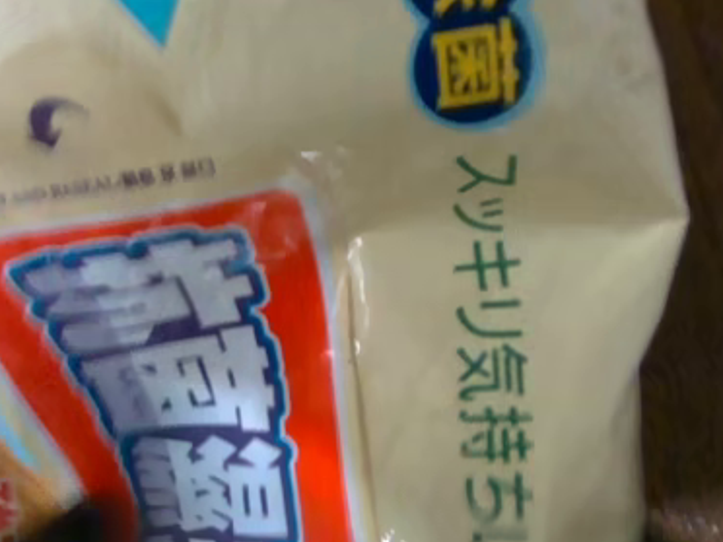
Report the depth value at the point at (700, 203). (Unit: mm) Number only.
=> 93
Report the depth value at the point at (90, 354). (Unit: mm) Number only.
=> 78
Report the depth value at the point at (413, 57). (Unit: mm) Number only.
=> 73
Report the depth value at the point at (550, 214). (Unit: mm) Number only.
=> 75
Report the depth value at the point at (378, 59). (Unit: mm) Number only.
=> 74
Report the depth value at the point at (673, 22). (Unit: mm) Number only.
=> 91
